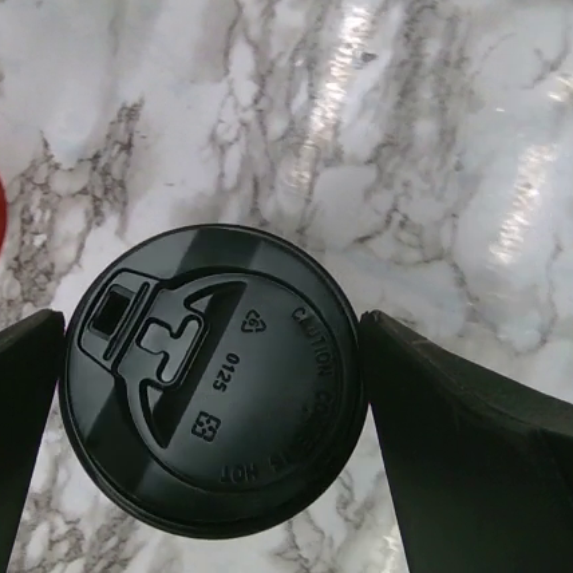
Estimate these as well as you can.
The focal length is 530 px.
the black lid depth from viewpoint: 134 mm.
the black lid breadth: 78 mm.
